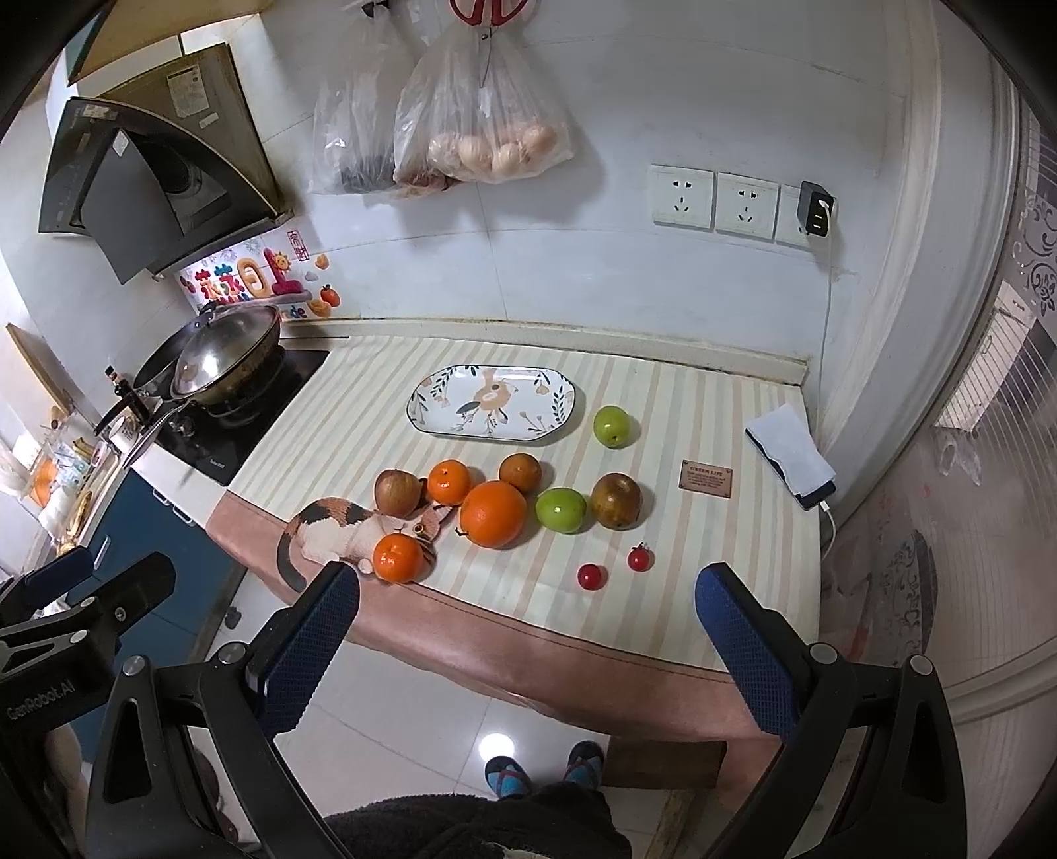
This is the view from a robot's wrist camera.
Input: For moving the lidded wok to the green apple at (560,511), state the direction in the image: up or down.
Output: Down
Input: Assess: is the brown round fruit at (616,501) narrow enough for a finger spread of 1.9 inches? Reply YES or NO.
Output: NO
Input: Keeping the reddish-brown apple at (398,493) where it is, which way must the folded white cloth at (787,456) be moved to reach it, right or left?
Output: Left
Input: Horizontally speaking, does the small brown label need to move left or right to be in the middle of the image?
Output: Left
Input: Looking at this image, is the large orange at (494,514) too wide for a gripper whose fingers open to 6 inches? Reply YES or NO.
Output: NO
Input: To get to the lidded wok, must the reddish-brown apple at (398,493) move right or left in the picture?
Output: Left
Input: From the viewpoint of the camera, is the small brown label to the right or left of the large orange at (494,514)?
Output: Right
